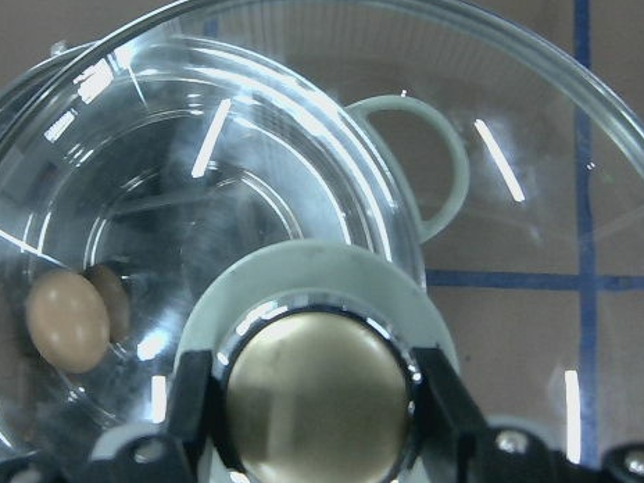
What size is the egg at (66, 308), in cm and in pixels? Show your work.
Physical span ≈ 4.6 cm
Endpoints: (64, 269), (71, 372)
Span in the image = √((71 − 64)² + (372 − 269)²) = 103 px
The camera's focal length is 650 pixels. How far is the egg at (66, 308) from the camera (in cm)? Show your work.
Distance from the camera = focal length × physical span ÷ span in the image = 650 × 4.6 ÷ 103 = 29.0 cm
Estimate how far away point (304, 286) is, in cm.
15.9
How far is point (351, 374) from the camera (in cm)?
13.5
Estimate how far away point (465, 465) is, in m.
0.116
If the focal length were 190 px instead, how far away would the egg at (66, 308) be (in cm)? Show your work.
Distance from the camera = focal length × physical span ÷ span in the image = 190 × 4.6 ÷ 103 = 8.5 cm
